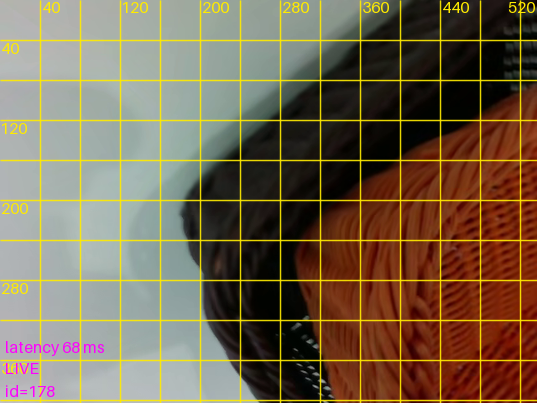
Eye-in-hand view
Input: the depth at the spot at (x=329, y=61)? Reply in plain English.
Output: From the viewpoint of this photo, the spot at (x=329, y=61) is 28.2 centimeters away.
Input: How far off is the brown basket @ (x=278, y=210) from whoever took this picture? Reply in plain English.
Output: Judging by eye, the brown basket @ (x=278, y=210) is 17.5 centimeters from the camera.
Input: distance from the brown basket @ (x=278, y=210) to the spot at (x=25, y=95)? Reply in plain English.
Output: The Euclidean distance from the brown basket @ (x=278, y=210) to the spot at (x=25, y=95) measures 11.2 centimeters.
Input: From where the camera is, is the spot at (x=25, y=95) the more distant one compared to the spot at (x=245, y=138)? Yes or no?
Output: no
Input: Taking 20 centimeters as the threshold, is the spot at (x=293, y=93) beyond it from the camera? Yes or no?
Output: yes
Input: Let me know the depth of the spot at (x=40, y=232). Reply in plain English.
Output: The depth of the spot at (x=40, y=232) is 22.8 centimeters.
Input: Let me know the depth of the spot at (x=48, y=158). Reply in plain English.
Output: Judging by eye, the spot at (x=48, y=158) is 21.6 centimeters from the camera.
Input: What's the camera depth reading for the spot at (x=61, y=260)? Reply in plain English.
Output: Measured from the camera, the spot at (x=61, y=260) is 23.9 centimeters away.
